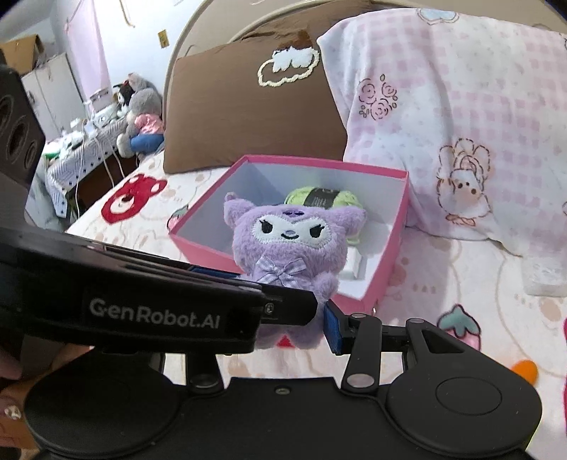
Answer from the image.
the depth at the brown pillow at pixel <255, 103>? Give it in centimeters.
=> Looks like 51.6 centimeters.
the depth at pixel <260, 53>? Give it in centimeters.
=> Looks like 47.7 centimeters.
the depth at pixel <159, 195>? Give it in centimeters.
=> Looks like 66.8 centimeters.
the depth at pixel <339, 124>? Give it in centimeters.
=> Looks like 44.6 centimeters.
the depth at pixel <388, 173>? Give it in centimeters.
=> Looks like 33.0 centimeters.
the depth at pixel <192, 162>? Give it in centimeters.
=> Looks like 67.9 centimeters.
